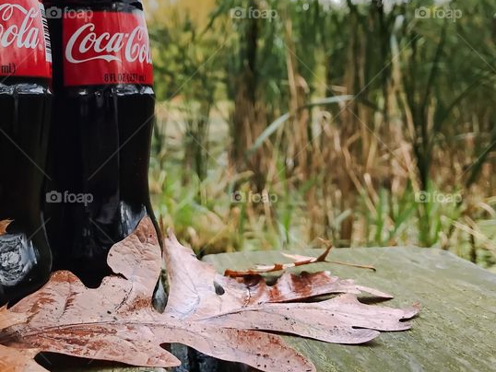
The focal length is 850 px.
Q: Where along the depth axis is the brown oak leaf at (193, 310), counting from the camera (millimetres)? Leave out the unit.
A: 289
